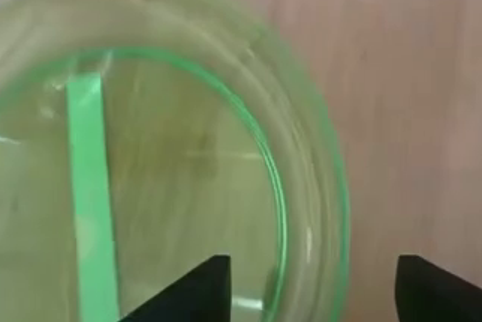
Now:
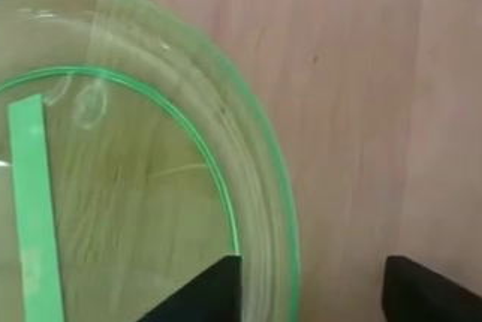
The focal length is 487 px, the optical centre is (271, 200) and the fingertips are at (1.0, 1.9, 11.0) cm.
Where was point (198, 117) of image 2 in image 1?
[253, 101]
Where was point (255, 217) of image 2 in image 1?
[306, 200]
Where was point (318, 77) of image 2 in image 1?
[366, 70]
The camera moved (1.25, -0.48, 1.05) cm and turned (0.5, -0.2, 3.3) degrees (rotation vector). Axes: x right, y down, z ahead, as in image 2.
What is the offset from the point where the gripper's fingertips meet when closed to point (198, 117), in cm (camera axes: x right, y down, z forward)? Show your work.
Match in image 1: (253, 101)
Lens distortion: small
With the camera's turn undone = (253, 101) rotated by (-0.5, 0.2, -3.3) degrees = (249, 107)
Disparity in x = 249 - 198 = 51 px
Pixels from centre = 249 - 271 = -22 px
Depth = (focal length · move right - pixels from centre · move ahead) / disparity = (487 · 1.25 - (-22) · 1.05) / 51 = (608.75 - (-23.1)) / 51 = 631.85 / 51 = 12.4 cm
Right of the camera = (x - centre x) · depth / focal length = (198 - 271) · 12.4 / 487 = -1.9 cm
Down from the camera = (y - centre y) · depth / focal length = (117 - 200) · 12.4 / 487 = -2.1 cm
From the fingertips = (right, down, depth) - fingertips = (-1.9, -2.1, 12.4) - (1.0, 1.9, 11.0) = (-2.9, -4.0, 1.4) cm
Between the fingers? no
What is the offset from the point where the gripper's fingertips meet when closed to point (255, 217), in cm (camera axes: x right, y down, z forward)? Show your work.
Match in image 1: (306, 200)
Lens distortion: small
With the camera's turn undone = (306, 200) rotated by (-0.5, 0.2, -3.3) degrees = (308, 202)
Disparity in x = 308 - 255 = 53 px
Pixels from centre = 308 - 271 = 37 px
Depth = (focal length · move right - pixels from centre · move ahead) / disparity = (487 · 1.25 - 37 · 1.05) / 53 = (608.75 - 38.85) / 53 = 569.9 / 53 = 10.8 cm
Right of the camera = (x - centre x) · depth / focal length = (255 - 271) · 10.8 / 487 = -0.4 cm
Down from the camera = (y - centre y) · depth / focal length = (217 - 200) · 10.8 / 487 = 0.4 cm
From the fingertips = (right, down, depth) - fingertips = (-0.4, 0.4, 10.8) - (1.0, 1.9, 11.0) = (-1.4, -1.5, -0.2) cm
Between the fingers? maybe
